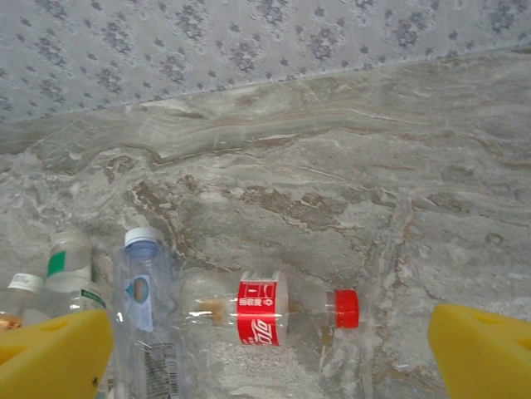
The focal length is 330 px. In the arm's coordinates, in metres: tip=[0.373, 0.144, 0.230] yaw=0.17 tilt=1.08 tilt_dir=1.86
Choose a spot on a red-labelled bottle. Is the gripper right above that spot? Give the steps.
Red-labelled bottle: pixel (258, 312)
Spot straight below the gripper: (331, 391)
Offset right in the image ≈ -0.043 m
Offset up in the image ≈ 0.049 m
Image right, in the arm's axes = (cos(yaw), sin(yaw)) = (cos(0.17), sin(0.17)) = (0.986, 0.169)
Image up, in the arm's axes = (-sin(yaw), cos(yaw)) = (-0.169, 0.986)
Move = offset right × image right + offset up × image up = -0.043 × (0.986, 0.169) + 0.049 × (-0.169, 0.986) = (-0.051, 0.041) m
Target = tip + move = (0.373, 0.144) + (-0.051, 0.041) = (0.322, 0.185) m
Length of the move = √((-0.051)² + 0.041²) = 0.065 m
Lined up (within 0.02 m)? 0.065 ≥ 0.02, so no
